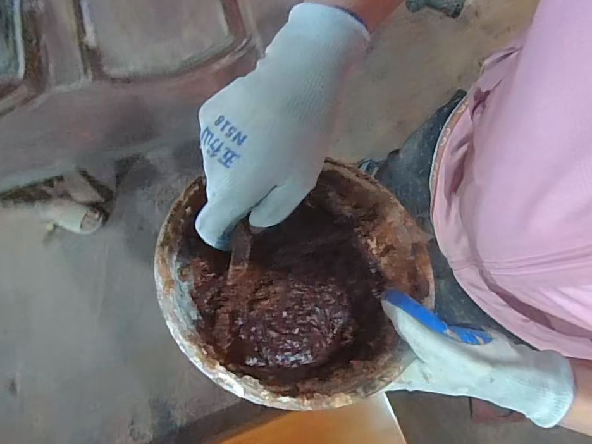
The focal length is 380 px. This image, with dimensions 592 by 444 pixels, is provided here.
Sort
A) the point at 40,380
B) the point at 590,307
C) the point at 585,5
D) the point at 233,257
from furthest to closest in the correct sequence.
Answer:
the point at 40,380
the point at 233,257
the point at 590,307
the point at 585,5

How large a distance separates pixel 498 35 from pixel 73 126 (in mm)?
1496

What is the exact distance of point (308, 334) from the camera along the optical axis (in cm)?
31.7

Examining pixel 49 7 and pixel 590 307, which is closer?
pixel 590 307

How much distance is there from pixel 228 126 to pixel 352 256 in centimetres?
17.4

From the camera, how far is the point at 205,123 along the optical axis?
252 mm

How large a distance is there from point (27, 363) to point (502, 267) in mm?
1504

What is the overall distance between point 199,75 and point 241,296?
0.448 metres

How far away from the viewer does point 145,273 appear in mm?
1300

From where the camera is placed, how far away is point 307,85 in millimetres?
226

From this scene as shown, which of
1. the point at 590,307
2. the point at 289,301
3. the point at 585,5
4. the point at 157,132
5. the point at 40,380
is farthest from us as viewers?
the point at 40,380

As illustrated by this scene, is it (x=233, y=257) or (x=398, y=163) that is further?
(x=398, y=163)

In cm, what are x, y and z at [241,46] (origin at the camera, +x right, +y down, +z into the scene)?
(-9.3, -29.9, 64.9)

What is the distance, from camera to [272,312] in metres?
0.320

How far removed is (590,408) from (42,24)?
880 millimetres

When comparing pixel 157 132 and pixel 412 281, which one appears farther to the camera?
pixel 157 132

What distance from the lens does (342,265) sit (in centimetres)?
35.0

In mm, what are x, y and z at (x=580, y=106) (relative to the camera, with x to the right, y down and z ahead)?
(132, -53, 176)

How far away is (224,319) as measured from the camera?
30.6 cm

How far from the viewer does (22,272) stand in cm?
133.7

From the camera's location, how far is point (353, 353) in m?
0.315

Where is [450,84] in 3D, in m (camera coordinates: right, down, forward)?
(0.603, -0.539, 1.492)

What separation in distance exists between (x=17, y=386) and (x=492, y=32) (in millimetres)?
2072
